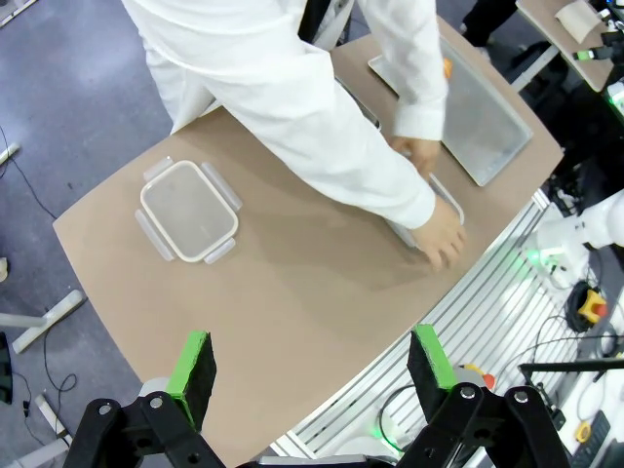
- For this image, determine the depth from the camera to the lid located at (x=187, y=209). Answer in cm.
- around 61.6cm
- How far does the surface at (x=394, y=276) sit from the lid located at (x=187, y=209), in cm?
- around 40.7cm
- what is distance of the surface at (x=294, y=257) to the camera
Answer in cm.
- around 64.9cm
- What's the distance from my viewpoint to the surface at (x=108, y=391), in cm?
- around 122.7cm
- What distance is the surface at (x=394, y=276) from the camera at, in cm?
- around 66.3cm
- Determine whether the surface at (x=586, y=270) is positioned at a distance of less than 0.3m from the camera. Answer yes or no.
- no
